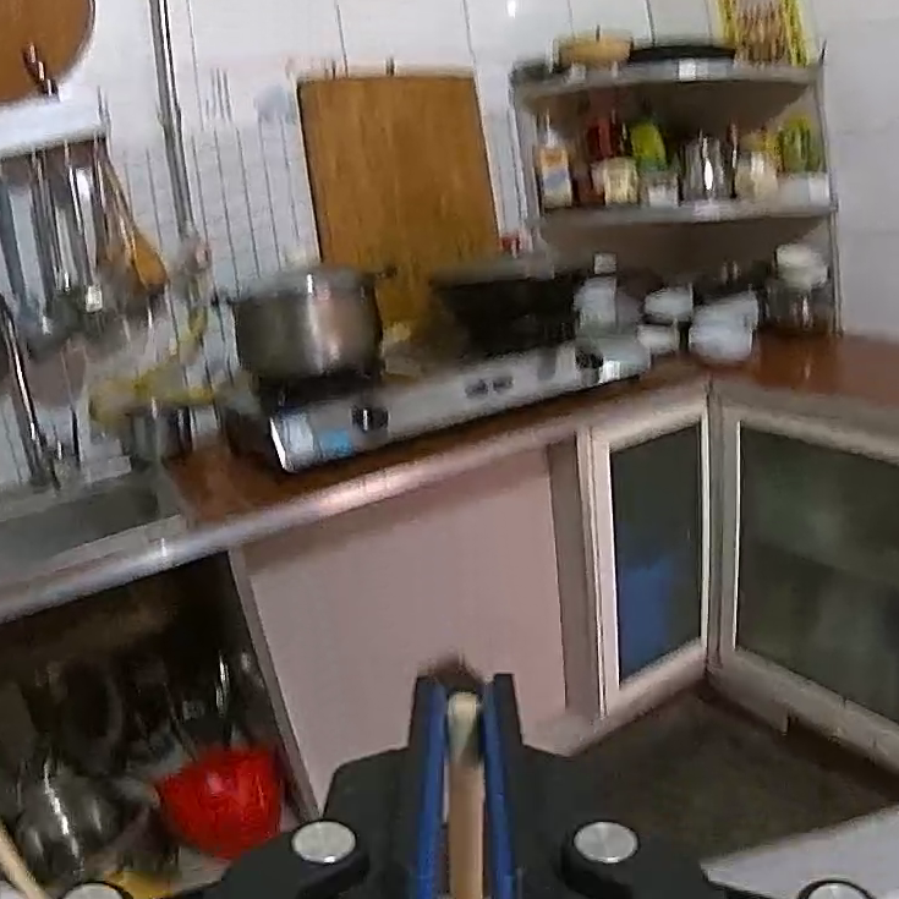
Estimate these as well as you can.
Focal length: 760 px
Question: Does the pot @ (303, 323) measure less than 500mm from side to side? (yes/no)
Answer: yes

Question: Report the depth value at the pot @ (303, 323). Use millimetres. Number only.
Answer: 1128

